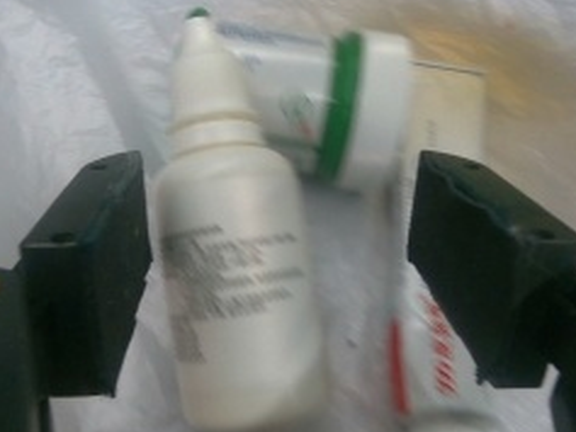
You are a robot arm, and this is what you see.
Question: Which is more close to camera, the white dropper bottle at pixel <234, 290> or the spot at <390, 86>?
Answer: white dropper bottle at pixel <234, 290>

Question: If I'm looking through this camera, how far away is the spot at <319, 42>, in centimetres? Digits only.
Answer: 13.9

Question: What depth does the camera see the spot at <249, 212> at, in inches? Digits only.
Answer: 4.2

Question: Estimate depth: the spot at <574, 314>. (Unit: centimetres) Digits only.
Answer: 7.9

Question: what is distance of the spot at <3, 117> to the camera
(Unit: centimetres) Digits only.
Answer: 14.6

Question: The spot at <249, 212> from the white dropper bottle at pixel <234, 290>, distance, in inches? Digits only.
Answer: 0.6

